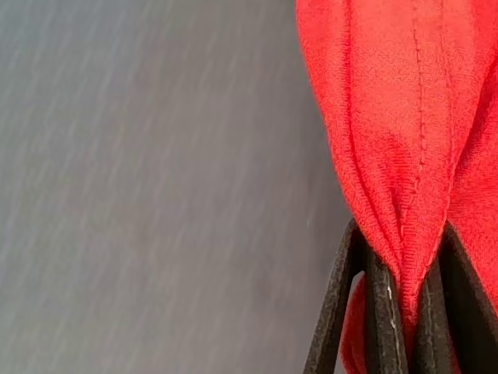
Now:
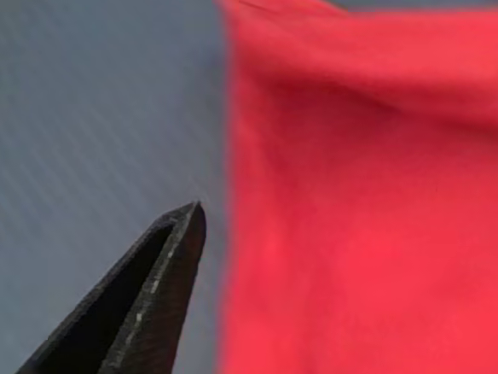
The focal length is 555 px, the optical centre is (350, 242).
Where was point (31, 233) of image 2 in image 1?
out of view
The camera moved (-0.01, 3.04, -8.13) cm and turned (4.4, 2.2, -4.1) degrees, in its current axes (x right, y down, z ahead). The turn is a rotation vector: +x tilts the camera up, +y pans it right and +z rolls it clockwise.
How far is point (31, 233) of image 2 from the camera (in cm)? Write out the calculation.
In image 1: out of view, so can't triangulate
Depth ≈ 21.6 cm
